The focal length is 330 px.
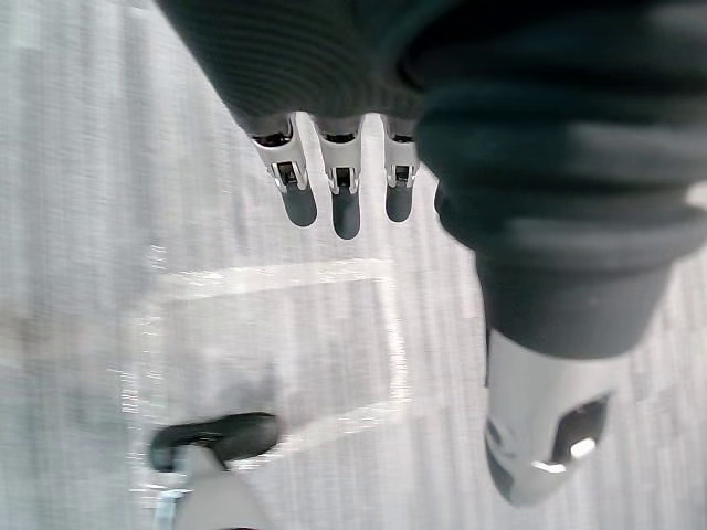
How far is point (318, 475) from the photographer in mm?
551

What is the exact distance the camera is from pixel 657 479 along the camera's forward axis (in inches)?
38.97

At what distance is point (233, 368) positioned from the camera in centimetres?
50.8

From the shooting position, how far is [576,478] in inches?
32.19

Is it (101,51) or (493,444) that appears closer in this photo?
(493,444)

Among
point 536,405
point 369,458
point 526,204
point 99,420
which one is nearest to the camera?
point 526,204

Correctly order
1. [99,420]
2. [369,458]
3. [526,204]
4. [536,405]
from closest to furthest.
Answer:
[526,204] → [536,405] → [99,420] → [369,458]

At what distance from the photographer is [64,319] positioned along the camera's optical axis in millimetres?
432

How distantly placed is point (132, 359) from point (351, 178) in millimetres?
452

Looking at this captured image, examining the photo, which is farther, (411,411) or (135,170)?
(411,411)

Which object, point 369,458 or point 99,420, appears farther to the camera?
point 369,458

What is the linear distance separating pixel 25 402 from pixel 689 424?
5.492 feet

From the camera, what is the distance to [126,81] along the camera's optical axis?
0.49 meters

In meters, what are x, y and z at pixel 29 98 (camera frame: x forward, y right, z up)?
(0.443, -0.451, 0.237)

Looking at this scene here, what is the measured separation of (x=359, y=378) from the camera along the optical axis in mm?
593

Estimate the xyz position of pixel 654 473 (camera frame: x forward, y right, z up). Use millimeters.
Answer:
(982, 854, -585)

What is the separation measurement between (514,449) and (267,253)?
0.50m

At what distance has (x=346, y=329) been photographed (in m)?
0.59

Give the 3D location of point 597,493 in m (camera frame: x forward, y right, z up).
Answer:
(0.851, 0.591, -0.554)

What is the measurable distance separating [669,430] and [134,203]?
1.51 metres

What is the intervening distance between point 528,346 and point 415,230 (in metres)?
0.61

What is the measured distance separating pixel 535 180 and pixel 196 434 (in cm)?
54.9

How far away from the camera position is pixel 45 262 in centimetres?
43.2
